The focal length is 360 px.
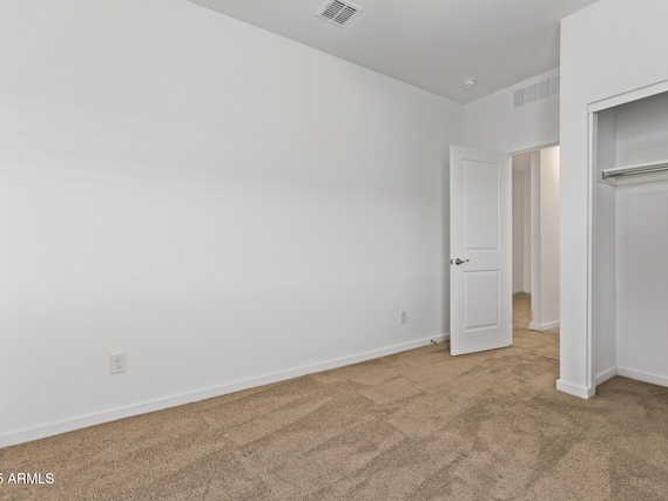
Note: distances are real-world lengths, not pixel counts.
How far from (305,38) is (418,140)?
1503 millimetres

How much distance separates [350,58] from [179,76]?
1502 millimetres

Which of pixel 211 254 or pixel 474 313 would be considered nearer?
pixel 211 254

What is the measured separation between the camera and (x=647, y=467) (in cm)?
168

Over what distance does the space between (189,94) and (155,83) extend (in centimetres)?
21

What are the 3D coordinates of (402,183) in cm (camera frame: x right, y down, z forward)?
(69, -68, 366)

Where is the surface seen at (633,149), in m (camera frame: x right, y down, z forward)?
(2.31, -0.78, 2.73)

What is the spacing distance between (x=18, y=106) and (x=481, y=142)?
13.1 ft

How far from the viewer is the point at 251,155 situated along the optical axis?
9.10 ft

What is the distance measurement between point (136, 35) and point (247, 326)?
206cm

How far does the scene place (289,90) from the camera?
2.96 meters

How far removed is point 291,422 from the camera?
2.22 m

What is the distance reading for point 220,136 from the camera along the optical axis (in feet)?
8.67

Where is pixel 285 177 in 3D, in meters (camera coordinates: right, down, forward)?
(-0.38, -0.58, 2.94)

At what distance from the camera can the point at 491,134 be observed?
3.97m

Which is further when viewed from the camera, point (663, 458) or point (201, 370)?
point (201, 370)

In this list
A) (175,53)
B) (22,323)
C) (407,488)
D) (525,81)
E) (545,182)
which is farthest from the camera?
(545,182)

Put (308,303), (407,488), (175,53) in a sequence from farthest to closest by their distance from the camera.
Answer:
(308,303) > (175,53) > (407,488)

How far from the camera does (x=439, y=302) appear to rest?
3970 millimetres

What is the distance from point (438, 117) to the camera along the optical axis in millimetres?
3974

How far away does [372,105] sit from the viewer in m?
3.46

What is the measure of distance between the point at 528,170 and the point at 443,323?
214 inches
